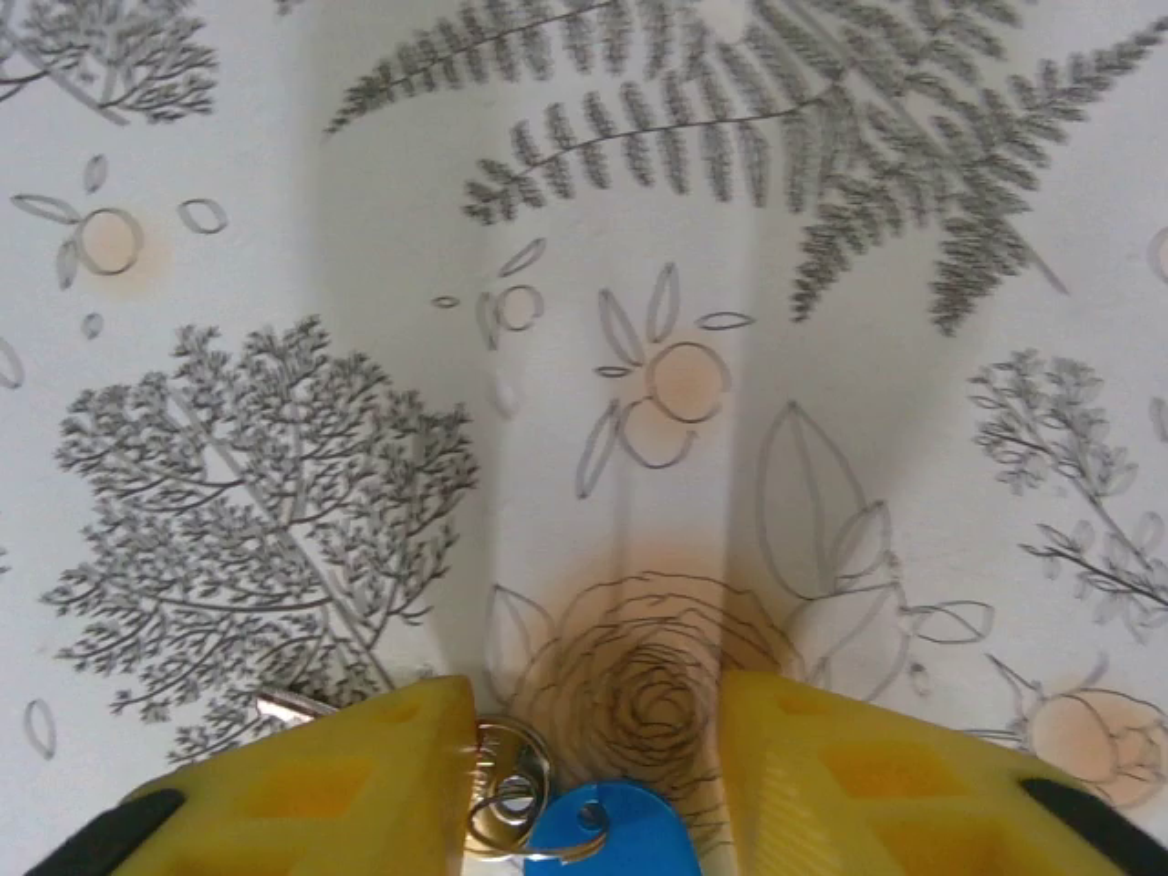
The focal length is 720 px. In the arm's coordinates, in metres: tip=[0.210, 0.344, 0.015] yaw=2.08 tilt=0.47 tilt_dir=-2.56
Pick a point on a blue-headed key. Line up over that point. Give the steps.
Blue-headed key: pixel (606, 833)
Spot straight below the gripper: (598, 703)
Gap right in the image: about 0.001 m
Gap up in the image: about -0.017 m
Image right, in the arm's axes = (cos(yaw), sin(yaw)) = (cos(2.08), sin(2.08)) = (-0.487, 0.873)
Image up, in the arm's axes = (-sin(yaw), cos(yaw)) = (-0.873, -0.487)
Move = gap right * image right + gap up * image up = 0.001 * (-0.487, 0.873) + (-0.017) * (-0.873, -0.487) = (0.014, 0.009) m
New position = tip + move = (0.210, 0.344) + (0.014, 0.009) = (0.224, 0.353) m
Distance to move = sqrt(0.014^2 + 0.009^2) = 0.017 m
Lined up to begin with (within 0.02 m)? 0.017 < 0.02, so yes
